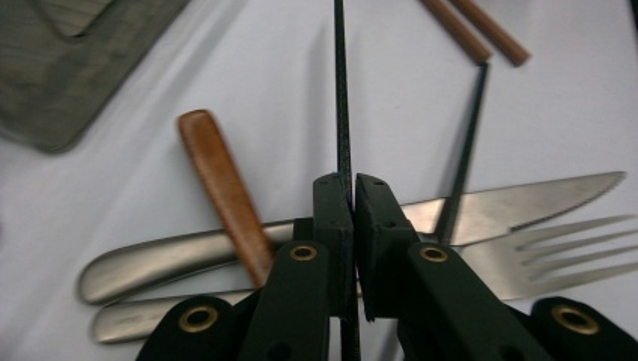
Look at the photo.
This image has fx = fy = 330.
[request] ok so pixel (521, 331) and the wooden spoon @ (221, 187), which one is further away from the camera in this shot
A: pixel (521, 331)
B: the wooden spoon @ (221, 187)
[reply] B: the wooden spoon @ (221, 187)
[request] Any idea how far the steel knife @ (527, 203) is from the wooden spoon @ (221, 187)?
A: 13 cm
B: 7 cm
[reply] A: 13 cm
[request] From where the camera is, is pixel (154, 130) the more distant one compared to pixel (53, 57)?
A: No
B: Yes
[reply] B: Yes
[request] Quick one: depth of pixel (536, 157)?
A: 26 cm
B: 15 cm
[reply] B: 15 cm
[request] Tell me how far into the scene the steel knife @ (527, 203) sits, measured from the camera.
A: 14 cm
B: 10 cm
[reply] A: 14 cm
[request] please estimate depth for pixel (78, 86)
A: 13 cm
B: 7 cm
[reply] A: 13 cm
[request] At what distance from the camera does pixel (62, 84) appear?
A: 4 cm
B: 7 cm
C: 13 cm
D: 3 cm
[reply] C: 13 cm
